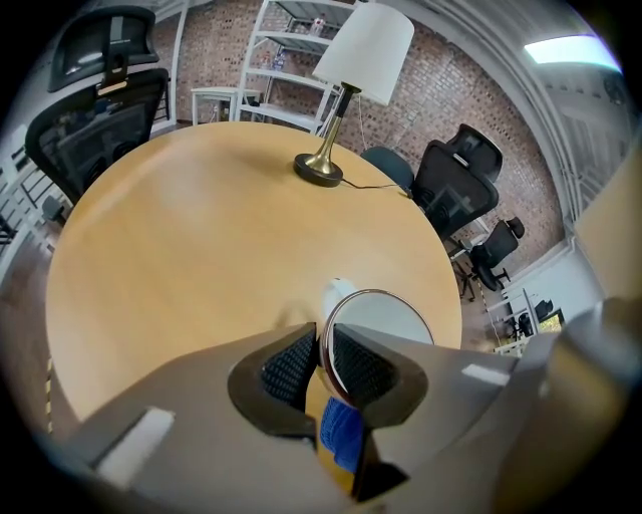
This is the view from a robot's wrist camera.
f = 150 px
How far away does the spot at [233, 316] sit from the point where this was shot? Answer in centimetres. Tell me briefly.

The camera is separated from the spot at [233, 316] by 13.9 cm.

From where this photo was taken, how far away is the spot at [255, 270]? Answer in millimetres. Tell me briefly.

The spot at [255, 270] sits 178 mm from the camera.

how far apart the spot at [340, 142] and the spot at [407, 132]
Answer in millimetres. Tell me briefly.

The spot at [340, 142] and the spot at [407, 132] sit about 901 mm from each other.

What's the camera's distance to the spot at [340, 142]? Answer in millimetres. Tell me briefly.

The spot at [340, 142] lies at roughly 1811 mm from the camera.

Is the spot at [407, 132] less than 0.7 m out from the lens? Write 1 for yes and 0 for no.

0

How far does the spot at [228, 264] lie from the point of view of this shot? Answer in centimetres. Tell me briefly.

In camera coordinates, the spot at [228, 264] has a depth of 16.9 cm.

